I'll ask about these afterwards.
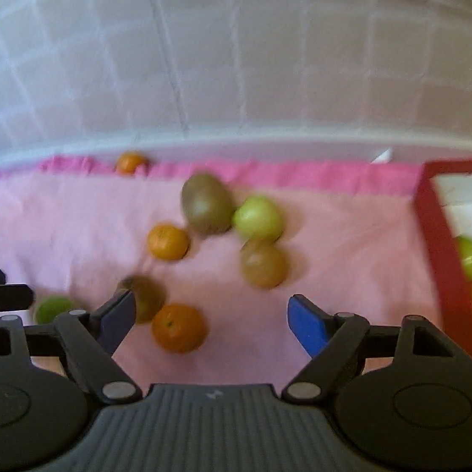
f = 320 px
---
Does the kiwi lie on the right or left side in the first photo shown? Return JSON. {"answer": "left"}
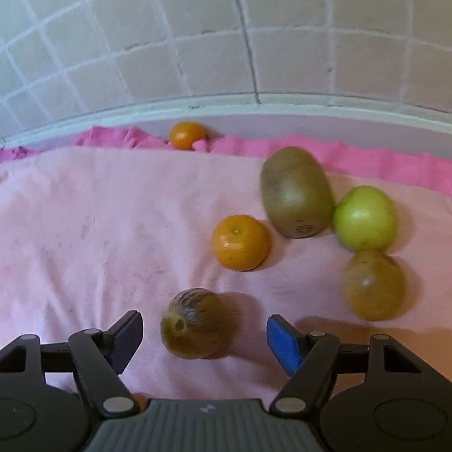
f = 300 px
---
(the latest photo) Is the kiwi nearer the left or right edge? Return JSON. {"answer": "right"}
